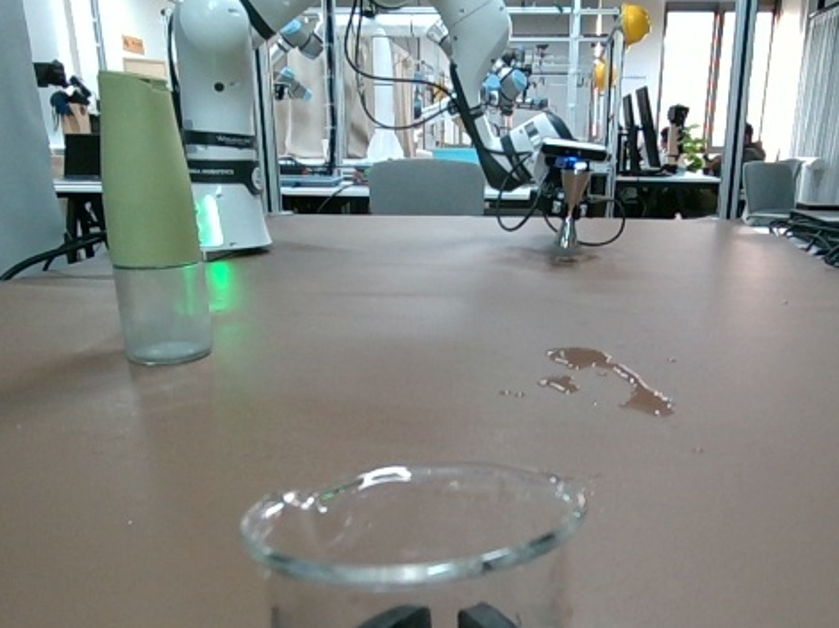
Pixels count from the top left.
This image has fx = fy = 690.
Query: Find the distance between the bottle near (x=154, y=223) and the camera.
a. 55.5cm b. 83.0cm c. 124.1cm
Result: a.
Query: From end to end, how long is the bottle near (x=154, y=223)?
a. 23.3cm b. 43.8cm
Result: a.
